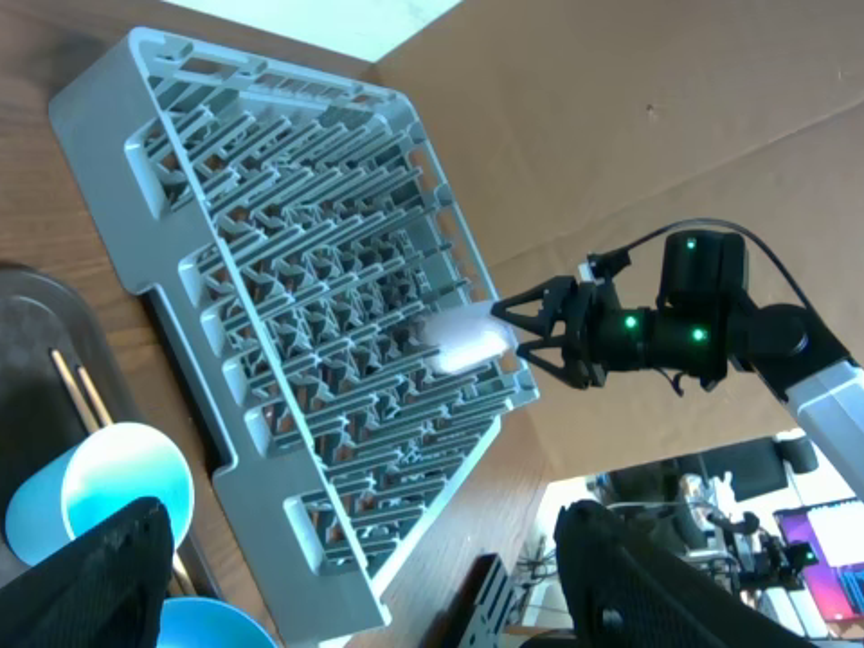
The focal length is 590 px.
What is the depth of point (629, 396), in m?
0.97
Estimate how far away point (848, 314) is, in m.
0.80
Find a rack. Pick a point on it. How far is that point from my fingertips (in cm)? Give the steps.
Where the fingertips would meet: pixel (364, 532), depth ≈ 9.5 cm
Rack: pixel (296, 270), depth ≈ 59.9 cm
Ahead = object depth - fingertip depth = 59.9 - 9.5 = 50.4 cm
Right of the fingertips ≈ -7.5 cm
Down from the fingertips ≈ -8.9 cm
Distance = √(ahead² + right² + down²) = √(50.4² + (-7.5)² + (-8.9)²) = 51.7 cm
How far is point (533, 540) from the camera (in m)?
0.89
